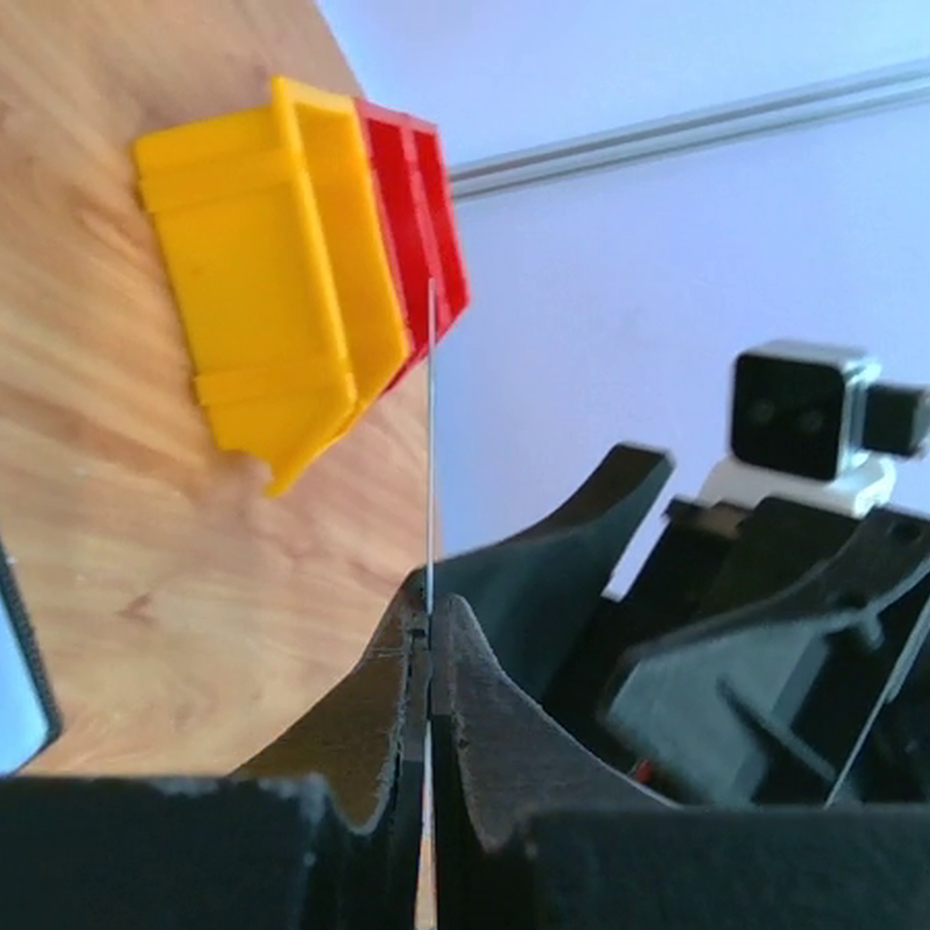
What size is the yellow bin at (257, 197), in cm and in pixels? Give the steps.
Actual size ≈ 14.6 cm
Opposite edges: (237, 112), (329, 441)
Size in pixels = √((329 − 237)² + (441 − 112)²) = 342 px
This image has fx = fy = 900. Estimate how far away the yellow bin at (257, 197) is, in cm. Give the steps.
Distance = focal length × actual size ÷ size in pixels = 900 × 14.6 ÷ 342 = 38.4 cm
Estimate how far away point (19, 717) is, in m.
0.267
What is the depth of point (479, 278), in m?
0.963
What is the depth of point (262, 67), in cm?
56.5
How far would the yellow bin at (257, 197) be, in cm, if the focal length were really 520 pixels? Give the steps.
Distance = focal length × actual size ÷ size in pixels = 520 × 14.6 ÷ 342 = 22.2 cm
